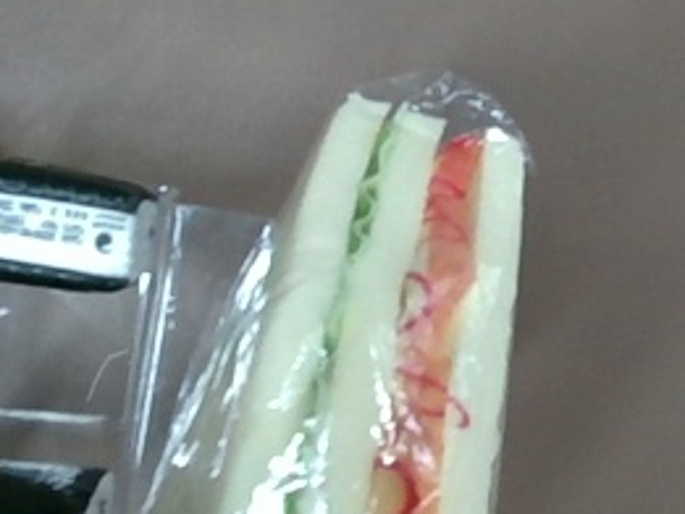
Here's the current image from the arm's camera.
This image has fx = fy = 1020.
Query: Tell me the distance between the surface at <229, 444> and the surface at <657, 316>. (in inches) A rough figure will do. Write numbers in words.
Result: eleven inches
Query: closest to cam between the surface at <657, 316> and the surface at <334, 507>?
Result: the surface at <334, 507>
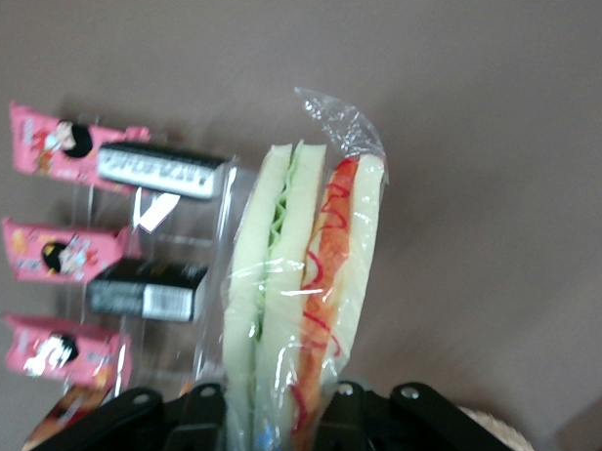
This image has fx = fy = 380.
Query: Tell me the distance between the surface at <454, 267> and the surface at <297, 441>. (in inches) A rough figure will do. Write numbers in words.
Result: thirteen inches
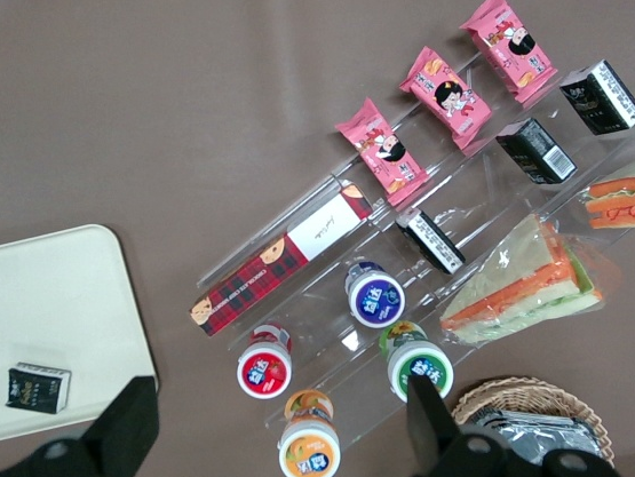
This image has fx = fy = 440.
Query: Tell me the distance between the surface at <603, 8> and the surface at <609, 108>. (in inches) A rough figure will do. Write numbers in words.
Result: nine inches
